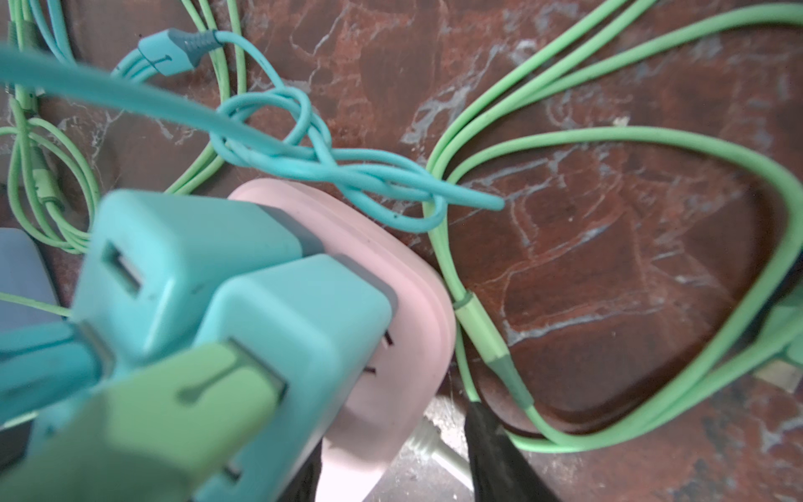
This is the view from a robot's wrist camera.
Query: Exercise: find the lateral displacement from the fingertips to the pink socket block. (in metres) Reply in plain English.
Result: The left-right offset of the pink socket block with respect to the end effector is 0.001 m right.
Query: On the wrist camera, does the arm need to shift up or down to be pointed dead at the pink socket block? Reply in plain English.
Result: In the camera picture, the jaws need to travel toward the pink socket block by going up.
